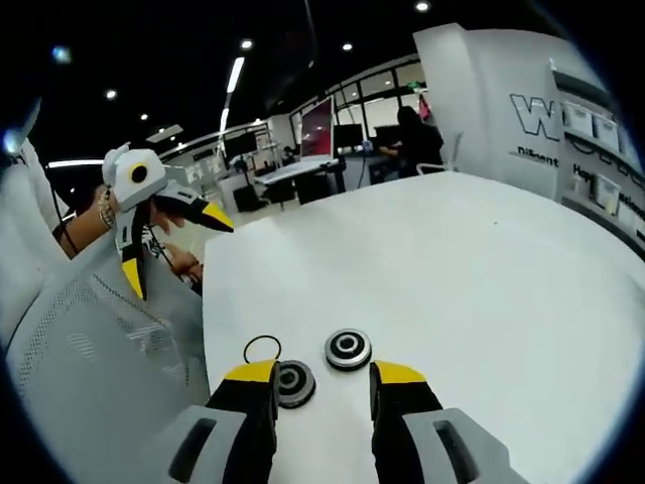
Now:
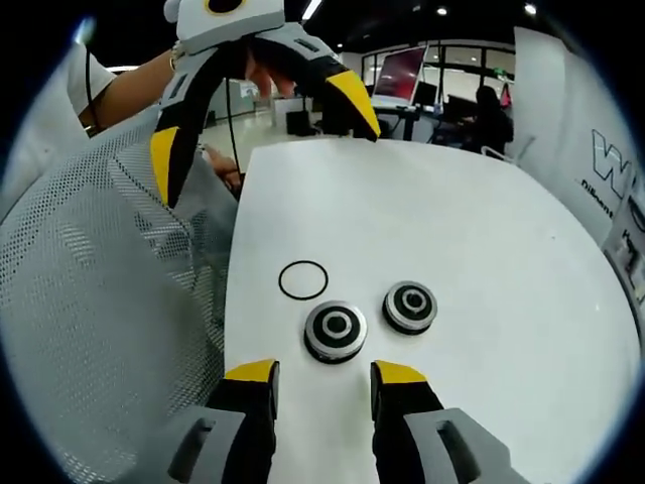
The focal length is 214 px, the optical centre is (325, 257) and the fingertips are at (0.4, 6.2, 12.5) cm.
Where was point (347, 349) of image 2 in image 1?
[299, 393]
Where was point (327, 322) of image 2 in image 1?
[280, 377]
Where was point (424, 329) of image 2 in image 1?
[366, 361]
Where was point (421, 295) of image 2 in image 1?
[354, 337]
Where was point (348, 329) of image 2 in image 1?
[296, 380]
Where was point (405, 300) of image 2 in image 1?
[339, 345]
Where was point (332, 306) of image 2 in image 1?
[284, 365]
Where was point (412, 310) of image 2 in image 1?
[346, 351]
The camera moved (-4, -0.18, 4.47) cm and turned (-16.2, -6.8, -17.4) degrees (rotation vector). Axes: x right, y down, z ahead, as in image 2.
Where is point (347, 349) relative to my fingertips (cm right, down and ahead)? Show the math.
In image 1: (299, 393)
Lens distortion: too large to triangulate
Depth ≈ 12.4 cm
Right of the camera ≈ 1.4 cm
Down from the camera ≈ 5.8 cm
Offset = (right, down, depth) - fingertips = (1.4, 5.8, 12.4) - (0.4, 6.2, 12.5) = (1.0, -0.4, -0.1) cm
Between the fingers? yes
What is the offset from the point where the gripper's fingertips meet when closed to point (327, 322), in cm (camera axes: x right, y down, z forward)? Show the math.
In image 1: (280, 377)
Lens distortion: too large to triangulate
Depth ≈ 13.5 cm
Right of the camera = (x - centre x) · depth / focal length = (327 - 325) · 13.5 / 214 = 0.1 cm
Down from the camera = (y - centre y) · depth / focal length = (322 - 257) · 13.5 / 214 = 4.1 cm
Offset = (right, down, depth) - fingertips = (0.1, 4.1, 13.5) - (0.4, 6.2, 12.5) = (-0.3, -2.1, 1.0) cm
Between the fingers? no
